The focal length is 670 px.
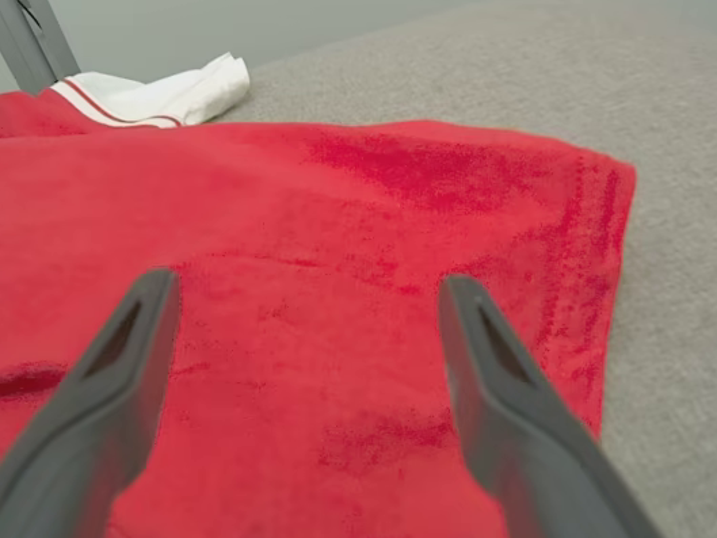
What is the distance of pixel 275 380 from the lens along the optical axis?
0.541 feet

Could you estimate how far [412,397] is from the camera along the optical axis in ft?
0.54

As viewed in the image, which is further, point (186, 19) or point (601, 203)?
point (186, 19)

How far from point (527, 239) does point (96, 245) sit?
133 millimetres

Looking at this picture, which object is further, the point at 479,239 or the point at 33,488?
the point at 479,239

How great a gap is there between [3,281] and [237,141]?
0.09 meters

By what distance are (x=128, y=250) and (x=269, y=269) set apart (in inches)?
1.99

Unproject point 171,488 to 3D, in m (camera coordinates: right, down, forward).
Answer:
(-0.043, 0.051, 0.152)

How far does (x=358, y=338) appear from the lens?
17.5cm

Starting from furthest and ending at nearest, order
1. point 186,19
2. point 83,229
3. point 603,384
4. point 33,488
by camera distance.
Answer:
point 186,19 > point 83,229 > point 603,384 > point 33,488

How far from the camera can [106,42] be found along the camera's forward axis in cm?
66.4

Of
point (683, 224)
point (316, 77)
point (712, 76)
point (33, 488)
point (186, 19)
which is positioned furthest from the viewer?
point (186, 19)

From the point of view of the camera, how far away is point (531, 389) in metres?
0.09

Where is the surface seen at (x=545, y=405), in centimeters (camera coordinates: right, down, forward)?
(2.3, 1.7, 8.4)

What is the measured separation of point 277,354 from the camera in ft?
0.56

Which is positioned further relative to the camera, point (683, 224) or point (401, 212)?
point (683, 224)

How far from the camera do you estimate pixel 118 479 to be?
3.14 inches

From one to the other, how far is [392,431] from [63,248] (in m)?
0.12

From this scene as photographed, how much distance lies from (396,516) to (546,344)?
7.0 centimetres

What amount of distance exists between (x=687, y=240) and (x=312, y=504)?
16.4cm

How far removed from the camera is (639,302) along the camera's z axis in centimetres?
21.6

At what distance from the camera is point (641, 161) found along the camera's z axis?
26.9 centimetres

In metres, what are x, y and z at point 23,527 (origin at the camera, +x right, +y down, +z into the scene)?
(-0.033, 0.026, 0.064)
